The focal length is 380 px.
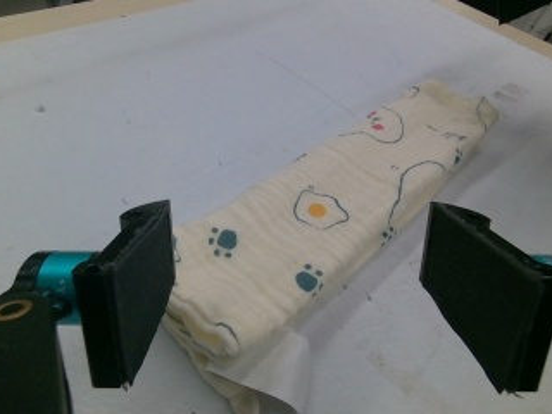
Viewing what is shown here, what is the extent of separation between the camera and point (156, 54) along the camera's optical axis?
1.036 ft

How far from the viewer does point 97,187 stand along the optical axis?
0.22 metres

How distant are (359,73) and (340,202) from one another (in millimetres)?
198

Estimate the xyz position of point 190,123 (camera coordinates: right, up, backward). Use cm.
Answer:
(-6.2, 6.0, -26.7)

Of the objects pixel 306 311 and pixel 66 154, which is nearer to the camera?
pixel 306 311

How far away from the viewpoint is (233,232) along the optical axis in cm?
18.9

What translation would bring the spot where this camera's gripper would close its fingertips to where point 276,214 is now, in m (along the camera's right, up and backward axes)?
(-0.005, 0.003, -0.086)

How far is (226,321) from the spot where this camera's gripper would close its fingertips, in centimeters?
5.5

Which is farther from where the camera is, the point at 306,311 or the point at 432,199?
the point at 432,199

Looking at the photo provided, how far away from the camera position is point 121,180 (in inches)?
8.76

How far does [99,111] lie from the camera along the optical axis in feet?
0.85

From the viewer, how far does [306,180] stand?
21.9 centimetres

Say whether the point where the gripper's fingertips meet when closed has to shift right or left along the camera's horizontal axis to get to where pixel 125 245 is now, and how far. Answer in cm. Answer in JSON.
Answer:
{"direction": "left", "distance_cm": 3.7}

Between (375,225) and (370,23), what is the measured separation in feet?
1.07

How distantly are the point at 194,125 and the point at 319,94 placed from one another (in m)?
0.12

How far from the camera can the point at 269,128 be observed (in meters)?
0.28

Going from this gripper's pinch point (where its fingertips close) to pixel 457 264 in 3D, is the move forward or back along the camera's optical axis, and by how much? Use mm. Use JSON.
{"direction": "back", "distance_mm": 27}

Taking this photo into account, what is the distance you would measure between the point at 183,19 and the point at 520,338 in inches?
15.15

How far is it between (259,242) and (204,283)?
0.126 feet

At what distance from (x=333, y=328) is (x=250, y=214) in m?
0.07

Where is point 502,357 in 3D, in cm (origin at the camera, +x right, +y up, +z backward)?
(4.3, -2.9, -7.3)

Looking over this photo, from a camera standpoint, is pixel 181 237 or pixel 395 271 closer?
pixel 181 237

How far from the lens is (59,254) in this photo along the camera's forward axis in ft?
0.27

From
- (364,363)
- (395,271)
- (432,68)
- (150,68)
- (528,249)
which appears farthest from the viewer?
(432,68)

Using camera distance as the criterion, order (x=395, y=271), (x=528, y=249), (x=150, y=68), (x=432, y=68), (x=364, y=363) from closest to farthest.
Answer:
1. (x=364, y=363)
2. (x=395, y=271)
3. (x=528, y=249)
4. (x=150, y=68)
5. (x=432, y=68)

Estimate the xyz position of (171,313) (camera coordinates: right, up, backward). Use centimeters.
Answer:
(-4.4, -4.5, -15.8)

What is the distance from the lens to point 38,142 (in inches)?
9.02
